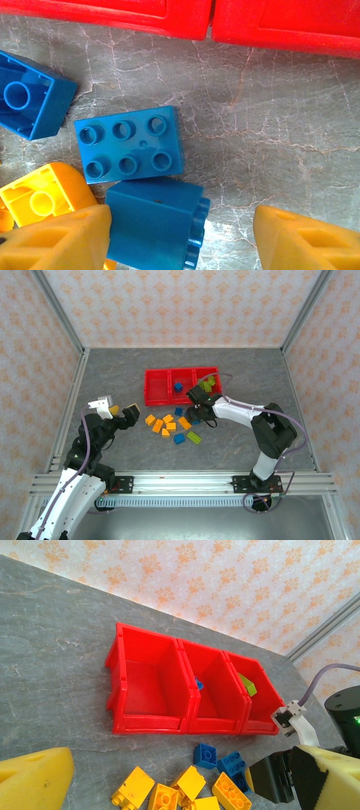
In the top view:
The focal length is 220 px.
Estimate the gripper-frame move that brings the fingertips to the flat six-stud blue brick at (x=129, y=143). I need it in centimeters. Tell me briefly.
Head 2.4 centimetres left, 2.4 centimetres up and 2.1 centimetres forward.
Please report the left/right offset of the upside-down blue brick at (x=31, y=101) from the gripper. I need it in centimeters. Tell me briefly.
7.1 centimetres left, roughly.
Left or right: where is the orange brick at (x=39, y=197) relative to the jaws? Tell me briefly.
It's left for the orange brick at (x=39, y=197).
Report the distance the orange brick at (x=39, y=197) lies ahead of the fingertips along the gripper's heading. I need it in centimeters. Tell me briefly.
That'd be 1.6 centimetres.
In the gripper's own frame, where vertically is the upside-down blue brick at (x=31, y=101) compared with the gripper's line of pointing in centimeters? Tell me briefly.
About 4.1 centimetres up.
